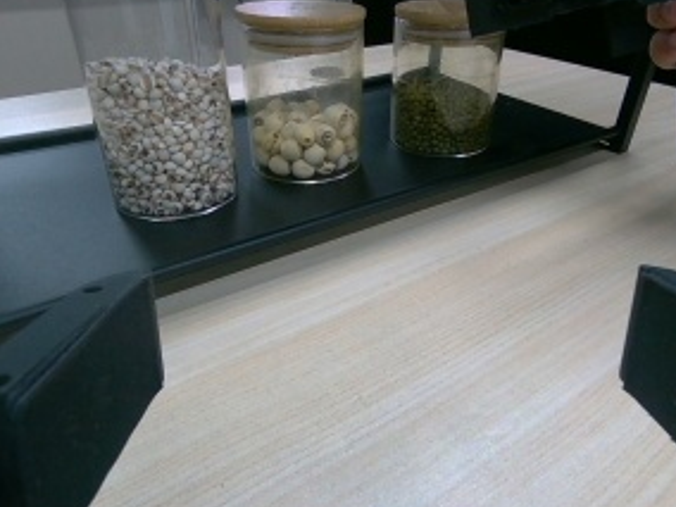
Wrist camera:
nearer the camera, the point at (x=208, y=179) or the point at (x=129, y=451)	the point at (x=129, y=451)
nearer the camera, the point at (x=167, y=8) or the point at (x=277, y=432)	the point at (x=277, y=432)
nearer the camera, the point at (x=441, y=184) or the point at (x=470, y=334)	the point at (x=470, y=334)
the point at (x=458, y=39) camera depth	11.8 in
